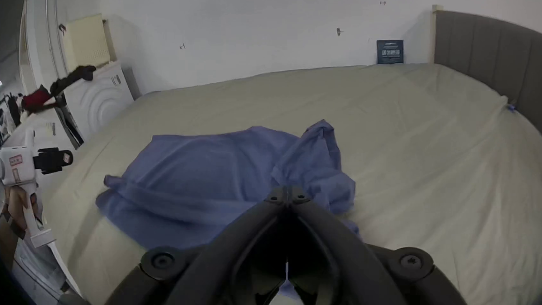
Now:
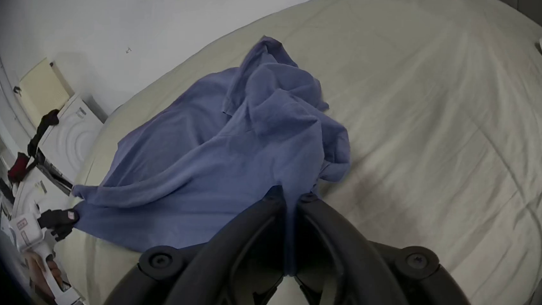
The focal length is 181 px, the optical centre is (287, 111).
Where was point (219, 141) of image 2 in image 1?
hidden
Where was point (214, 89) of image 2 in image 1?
[266, 147]
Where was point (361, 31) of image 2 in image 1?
[402, 133]
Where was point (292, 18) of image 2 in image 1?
[345, 85]
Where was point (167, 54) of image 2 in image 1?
[218, 66]
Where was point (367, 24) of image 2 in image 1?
[409, 127]
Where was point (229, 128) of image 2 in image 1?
hidden
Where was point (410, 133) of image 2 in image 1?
[404, 242]
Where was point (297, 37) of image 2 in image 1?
[346, 115]
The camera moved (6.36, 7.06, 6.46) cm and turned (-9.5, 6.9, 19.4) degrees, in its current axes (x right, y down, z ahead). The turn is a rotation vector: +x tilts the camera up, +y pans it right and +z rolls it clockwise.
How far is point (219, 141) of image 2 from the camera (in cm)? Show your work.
Match in image 1: hidden, so can't triangulate
Depth by eye: about 19.0 cm
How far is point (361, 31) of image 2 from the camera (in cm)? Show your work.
Match in image 1: (402, 133)
Lens distortion: too large to triangulate
Depth by eye: about 33.5 cm
